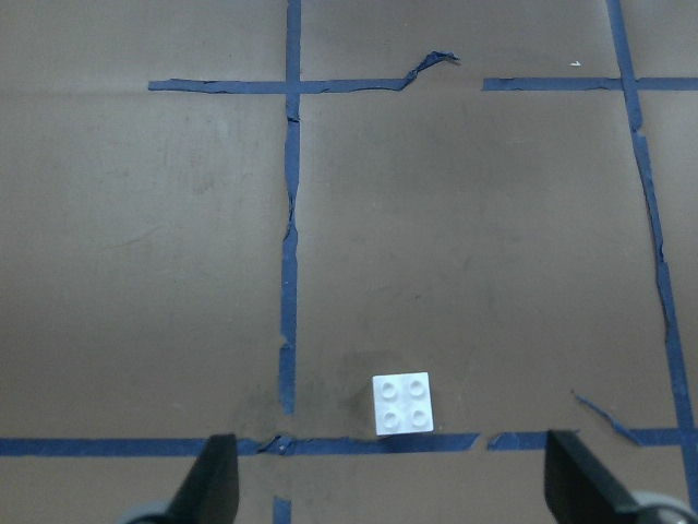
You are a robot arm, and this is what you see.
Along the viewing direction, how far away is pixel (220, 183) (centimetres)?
33.9 centimetres
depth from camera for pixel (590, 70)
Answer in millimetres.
363 millimetres
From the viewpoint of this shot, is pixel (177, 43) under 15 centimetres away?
no
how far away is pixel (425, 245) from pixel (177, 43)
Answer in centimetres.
23.1 centimetres
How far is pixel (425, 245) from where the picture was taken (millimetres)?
329 millimetres
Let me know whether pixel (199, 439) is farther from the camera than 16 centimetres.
yes
